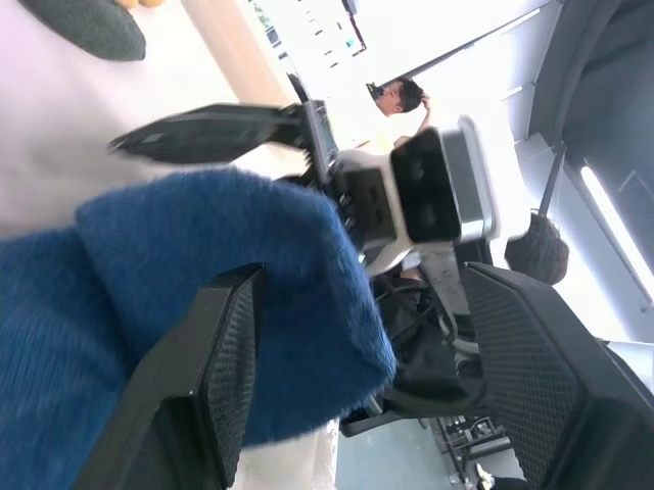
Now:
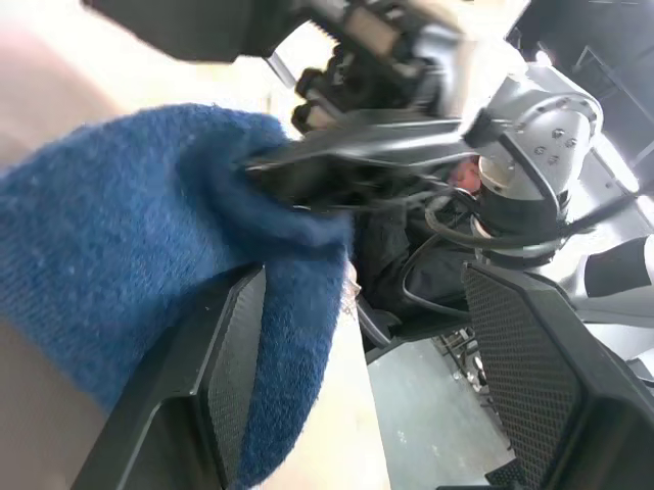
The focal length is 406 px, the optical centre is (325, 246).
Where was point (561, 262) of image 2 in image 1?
hidden
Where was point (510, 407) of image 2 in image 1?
on the gripper
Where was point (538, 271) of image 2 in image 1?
hidden
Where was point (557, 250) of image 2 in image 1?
hidden
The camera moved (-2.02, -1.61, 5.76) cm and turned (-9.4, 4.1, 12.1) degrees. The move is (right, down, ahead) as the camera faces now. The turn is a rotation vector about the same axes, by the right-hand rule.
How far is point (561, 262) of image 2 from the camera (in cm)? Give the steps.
Match in image 1: hidden, so can't triangulate
Estimated depth ~ 30.5 cm
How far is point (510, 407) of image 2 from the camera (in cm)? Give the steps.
Match in image 1: it moves with the camera, so can't triangulate
Estimated depth ~ 7.6 cm
